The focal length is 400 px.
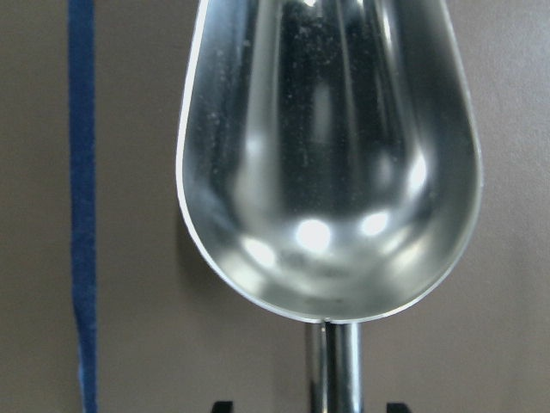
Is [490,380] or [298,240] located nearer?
[298,240]

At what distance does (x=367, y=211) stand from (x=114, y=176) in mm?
107

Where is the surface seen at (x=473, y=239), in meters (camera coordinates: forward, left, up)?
(0.189, -0.094, -0.016)

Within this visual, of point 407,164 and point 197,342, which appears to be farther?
point 197,342

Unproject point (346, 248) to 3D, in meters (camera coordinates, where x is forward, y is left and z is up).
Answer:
(0.150, -0.027, -0.016)

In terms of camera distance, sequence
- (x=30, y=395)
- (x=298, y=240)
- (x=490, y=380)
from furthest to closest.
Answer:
(x=490, y=380) > (x=30, y=395) > (x=298, y=240)

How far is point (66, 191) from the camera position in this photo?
169mm

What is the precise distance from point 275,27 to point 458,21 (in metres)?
0.086

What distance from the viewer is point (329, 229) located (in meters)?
0.151

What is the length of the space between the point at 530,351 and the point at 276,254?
0.148 meters

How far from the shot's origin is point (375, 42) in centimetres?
15.8

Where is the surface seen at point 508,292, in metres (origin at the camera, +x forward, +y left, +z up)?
(0.193, -0.113, -0.042)

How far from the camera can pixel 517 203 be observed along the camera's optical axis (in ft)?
0.620

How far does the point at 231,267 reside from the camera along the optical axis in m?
0.142

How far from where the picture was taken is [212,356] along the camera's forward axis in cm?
18.2

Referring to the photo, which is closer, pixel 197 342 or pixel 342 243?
pixel 342 243

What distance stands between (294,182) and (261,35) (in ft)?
0.191

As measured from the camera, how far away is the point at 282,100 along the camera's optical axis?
16.1 centimetres

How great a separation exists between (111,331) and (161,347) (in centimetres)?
2.3

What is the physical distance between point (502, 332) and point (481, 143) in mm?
93

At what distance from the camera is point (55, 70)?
0.535ft

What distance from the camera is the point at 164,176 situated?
172 mm

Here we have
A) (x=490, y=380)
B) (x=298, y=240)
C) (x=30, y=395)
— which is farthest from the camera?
(x=490, y=380)
